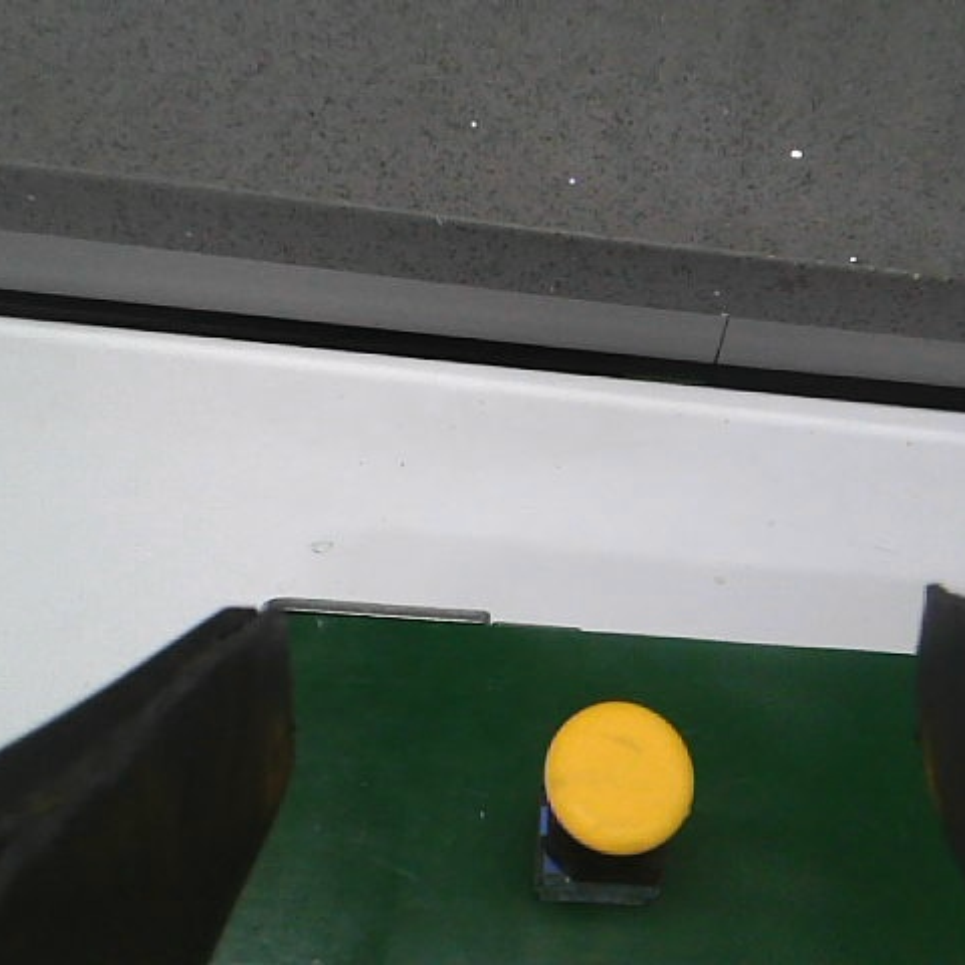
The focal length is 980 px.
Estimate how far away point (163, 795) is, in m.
0.081
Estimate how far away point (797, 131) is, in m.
0.510
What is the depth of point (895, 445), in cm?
51.1
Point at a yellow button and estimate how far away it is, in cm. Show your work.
Location: (616, 773)
Edge pixels: (619, 702), (619, 855)
Apparent span = 855 − 702 = 153 px
True span ≈ 3.8 cm
Depth = focal length × true span ÷ apparent span = 980 × 3.8 ÷ 153 = 24.3 cm
